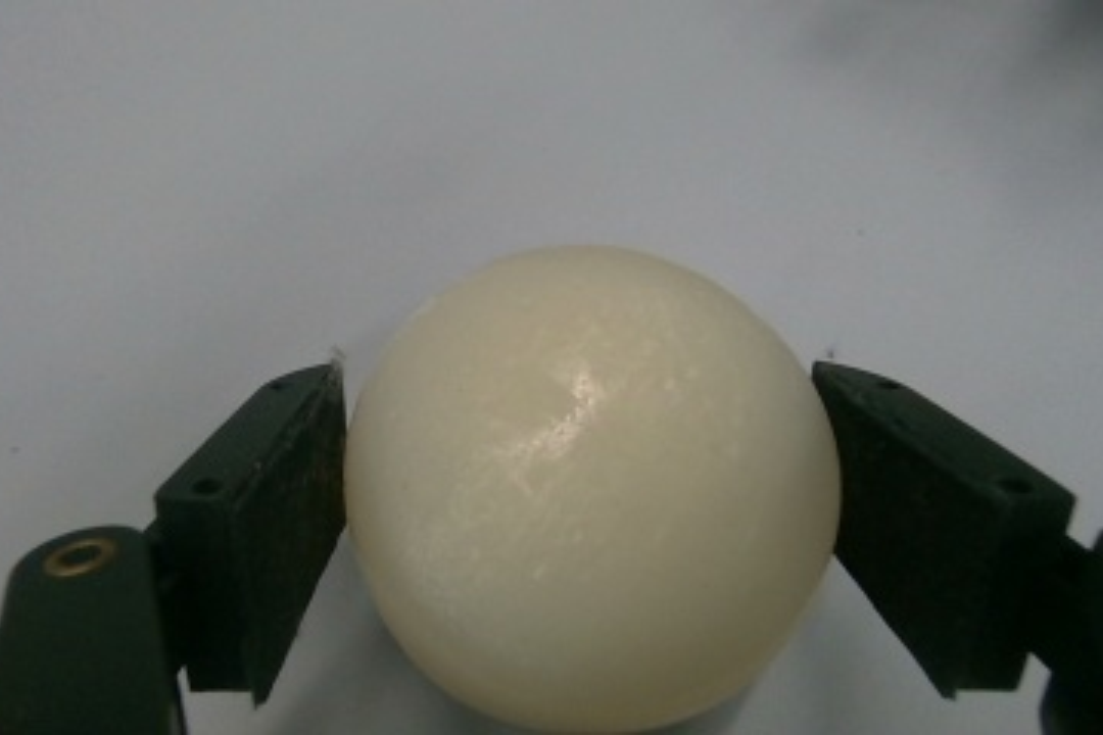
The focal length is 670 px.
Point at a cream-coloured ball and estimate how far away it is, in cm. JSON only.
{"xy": [592, 463], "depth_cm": 7.3}
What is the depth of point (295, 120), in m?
0.157
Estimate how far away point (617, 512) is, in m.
0.072
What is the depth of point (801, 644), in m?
0.108
